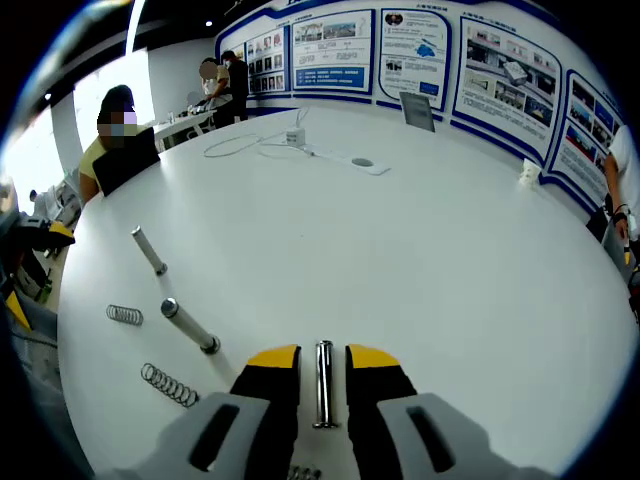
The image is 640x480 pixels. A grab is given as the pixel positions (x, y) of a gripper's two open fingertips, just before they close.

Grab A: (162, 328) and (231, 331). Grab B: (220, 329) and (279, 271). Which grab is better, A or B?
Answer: A

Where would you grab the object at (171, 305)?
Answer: [[178, 349], [208, 312]]

